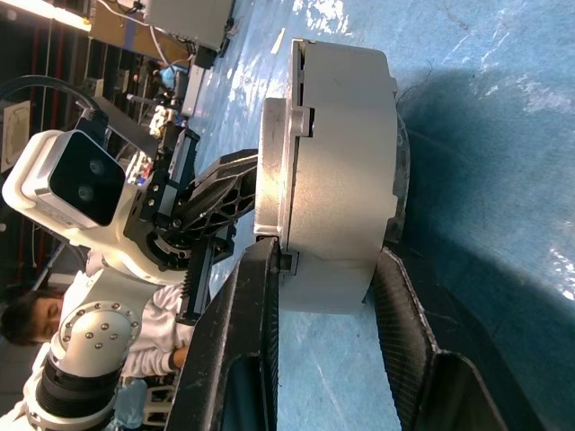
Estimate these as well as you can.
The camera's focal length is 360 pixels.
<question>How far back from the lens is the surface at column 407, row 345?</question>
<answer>0.068 m</answer>
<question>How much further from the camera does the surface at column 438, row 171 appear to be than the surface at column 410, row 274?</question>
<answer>0.036 m</answer>
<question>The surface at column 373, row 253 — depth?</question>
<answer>0.088 m</answer>
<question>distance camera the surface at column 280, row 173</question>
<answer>0.093 m</answer>
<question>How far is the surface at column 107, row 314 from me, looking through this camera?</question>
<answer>0.248 m</answer>
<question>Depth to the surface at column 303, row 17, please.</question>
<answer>0.267 m</answer>
